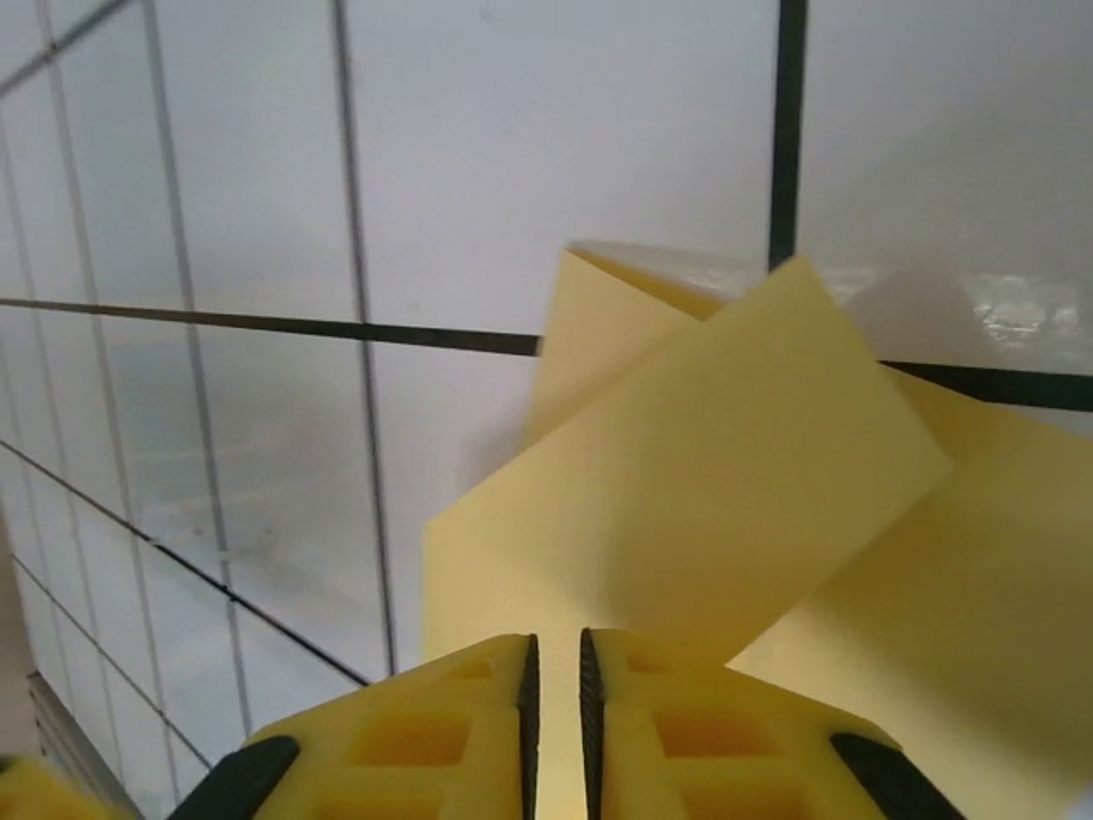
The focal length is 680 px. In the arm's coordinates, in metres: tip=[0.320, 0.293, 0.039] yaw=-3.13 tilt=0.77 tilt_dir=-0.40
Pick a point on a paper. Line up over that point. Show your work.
Paper: at (735, 496)
Spot straight below the gripper: (641, 615)
Offset right in the picture ~ 0.014 m
Offset up in the picture ~ 0.023 m
Picture right, in the arm's axes = (cos(yaw), sin(yaw)) = (cos(-3.13), sin(-3.13)) = (-1.000, -0.012)
Picture up, in the arm's axes = (-sin(yaw), cos(yaw)) = (0.012, -1.000)
Move = offset right * picture right + offset up * picture up = 0.014 * (-1.000, -0.012) + 0.023 * (0.012, -1.000) = (-0.014, -0.023) m
New position = tip + move = (0.320, 0.293) + (-0.014, -0.023) = (0.306, 0.270) m
Distance to move = sqrt((-0.014)**2 + (-0.023)**2) = 0.027 m
Lined up already (within 0.02 m)? 0.027 >= 0.02, so no
